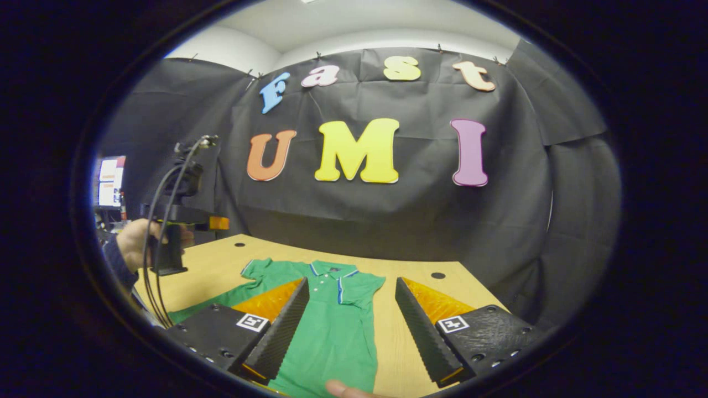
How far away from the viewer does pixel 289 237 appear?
2.554 ft

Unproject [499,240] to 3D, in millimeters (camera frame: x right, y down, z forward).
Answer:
(589, 169, 530)

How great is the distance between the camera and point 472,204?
1.885 feet

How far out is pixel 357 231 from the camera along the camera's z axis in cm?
69.9

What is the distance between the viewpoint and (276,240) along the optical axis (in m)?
0.798

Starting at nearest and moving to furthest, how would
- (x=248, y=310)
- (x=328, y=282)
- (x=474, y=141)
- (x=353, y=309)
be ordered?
(x=248, y=310) → (x=353, y=309) → (x=328, y=282) → (x=474, y=141)

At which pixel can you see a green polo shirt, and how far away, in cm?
(332, 332), 27.4 cm

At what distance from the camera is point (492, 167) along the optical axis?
52.9cm

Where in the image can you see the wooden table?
(395, 339)

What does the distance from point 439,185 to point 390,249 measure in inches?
13.65

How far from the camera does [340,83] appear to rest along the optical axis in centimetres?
72.0

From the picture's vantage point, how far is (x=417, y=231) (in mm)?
651

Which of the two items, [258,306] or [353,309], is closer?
[258,306]

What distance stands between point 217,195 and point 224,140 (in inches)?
15.78

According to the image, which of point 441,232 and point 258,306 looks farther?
point 441,232

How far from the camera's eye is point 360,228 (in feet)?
2.268

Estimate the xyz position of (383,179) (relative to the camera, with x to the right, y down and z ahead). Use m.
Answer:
(0.103, -0.104, 0.656)

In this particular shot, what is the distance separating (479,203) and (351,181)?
0.522m
